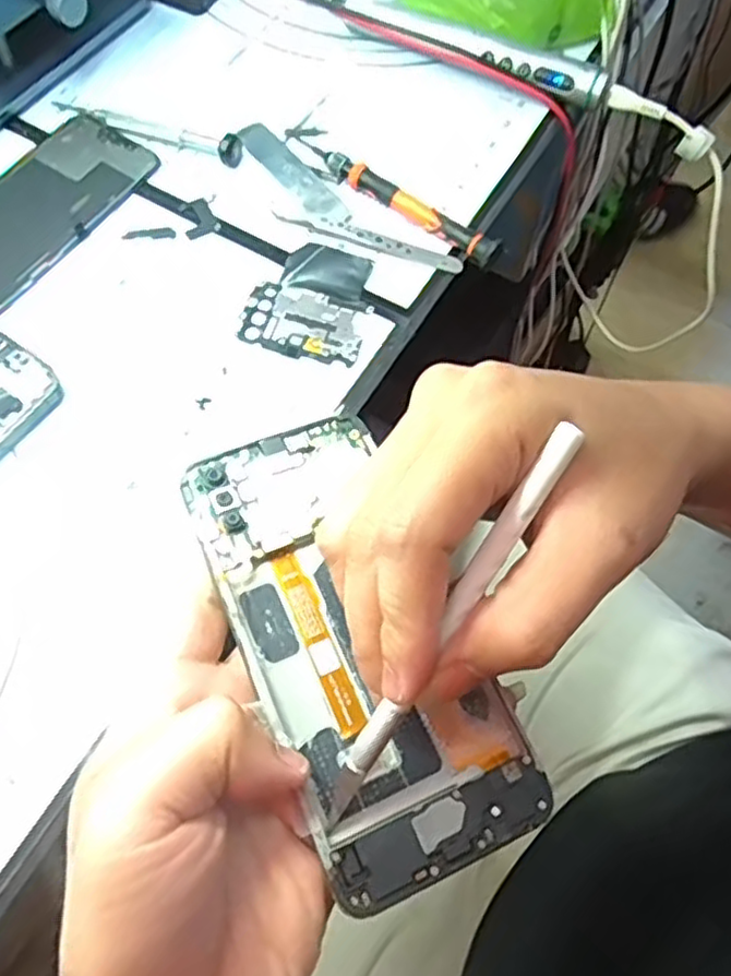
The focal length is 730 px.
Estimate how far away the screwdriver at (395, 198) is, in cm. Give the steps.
Opposite edges: (287, 132), (493, 258)
Physical span across the view ≈ 13.5 cm
Span in pixels = √((493 − 287)² + (258 − 132)²) = 241 px
Distance = focal length × physical span / span in pixels = 730 × 13.5 / 241 = 40.9 cm
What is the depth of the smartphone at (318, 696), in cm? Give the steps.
Opposite edges: (282, 432), (453, 874)
Physical span across the view ≈ 15.6 cm
Span in pixels = √((453 − 282)² + (874 − 432)²) = 474 px
Distance = focal length × physical span / span in pixels = 730 × 15.6 / 474 = 24.0 cm
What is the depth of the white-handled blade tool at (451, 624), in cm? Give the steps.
Opposite edges: (576, 426), (331, 804)
Physical span across the view ≈ 12.7 cm
Span in pixels = √((576 − 331)² + (804 − 426)²) = 450 px
Distance = focal length × physical span / span in pixels = 730 × 12.7 / 450 = 20.6 cm
